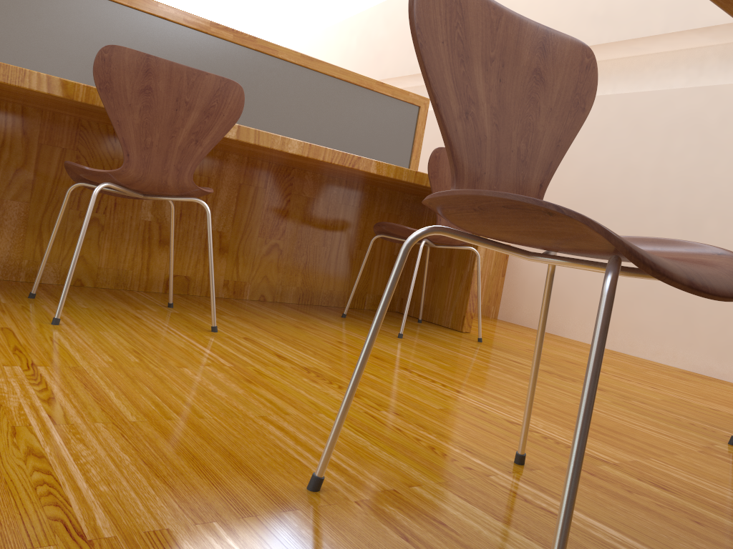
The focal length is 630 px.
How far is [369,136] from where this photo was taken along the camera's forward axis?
284cm

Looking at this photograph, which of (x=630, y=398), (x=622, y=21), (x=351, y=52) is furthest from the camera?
(x=351, y=52)

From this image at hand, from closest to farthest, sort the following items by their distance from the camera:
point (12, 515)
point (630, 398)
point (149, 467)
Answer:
point (12, 515), point (149, 467), point (630, 398)

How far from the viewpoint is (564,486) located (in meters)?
0.55

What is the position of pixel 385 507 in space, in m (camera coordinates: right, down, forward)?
(0.02, 0.29, 0.80)

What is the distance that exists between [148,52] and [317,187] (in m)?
0.82

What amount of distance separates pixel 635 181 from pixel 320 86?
1.51 metres

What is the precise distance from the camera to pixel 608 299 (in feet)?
1.86

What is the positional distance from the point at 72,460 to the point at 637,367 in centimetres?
225

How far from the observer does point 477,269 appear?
266cm

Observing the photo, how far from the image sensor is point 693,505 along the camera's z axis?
3.30ft

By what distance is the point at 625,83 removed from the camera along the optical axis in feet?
10.7

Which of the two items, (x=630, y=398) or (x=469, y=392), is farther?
(x=630, y=398)

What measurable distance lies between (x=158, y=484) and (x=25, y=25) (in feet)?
5.99

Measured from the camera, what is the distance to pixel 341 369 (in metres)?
1.56

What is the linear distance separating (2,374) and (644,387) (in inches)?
71.2

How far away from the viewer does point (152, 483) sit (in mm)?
759

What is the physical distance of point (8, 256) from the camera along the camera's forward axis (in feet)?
6.68

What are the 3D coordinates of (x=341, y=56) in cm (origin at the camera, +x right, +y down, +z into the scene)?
(-20, -174, 506)

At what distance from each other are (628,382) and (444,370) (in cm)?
72

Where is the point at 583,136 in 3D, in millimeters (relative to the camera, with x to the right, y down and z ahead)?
(1087, -695, 3187)

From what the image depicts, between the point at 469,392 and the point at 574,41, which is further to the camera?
the point at 469,392

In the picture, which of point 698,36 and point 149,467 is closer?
point 149,467
